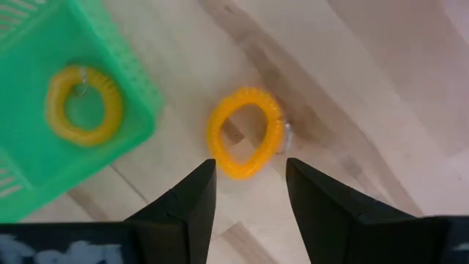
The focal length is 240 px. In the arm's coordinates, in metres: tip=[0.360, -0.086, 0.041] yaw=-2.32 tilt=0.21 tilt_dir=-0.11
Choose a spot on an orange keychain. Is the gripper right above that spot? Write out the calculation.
Orange keychain: at (251, 95)
Spot straight below the gripper: (258, 147)
Gap right in the image ≈ -0.005 m
Gap up in the image ≈ 0.032 m
Image right, in the arm's axes = (cos(yaw), sin(yaw)) = (cos(-2.32), sin(-2.32)) = (-0.681, -0.732)
Image up, in the arm's axes = (-sin(yaw), cos(yaw)) = (0.732, -0.681)
Move = gap right × image right + gap up × image up = -0.005 × (-0.681, -0.732) + 0.032 × (0.732, -0.681) = (0.027, -0.018) m
Goal = tip + move = (0.360, -0.086) + (0.027, -0.018) = (0.387, -0.104) m
Distance to move = √(0.027² + (-0.018)²) = 0.032 m
Lined up (within 0.02 m)? 0.032 ≥ 0.02, so no
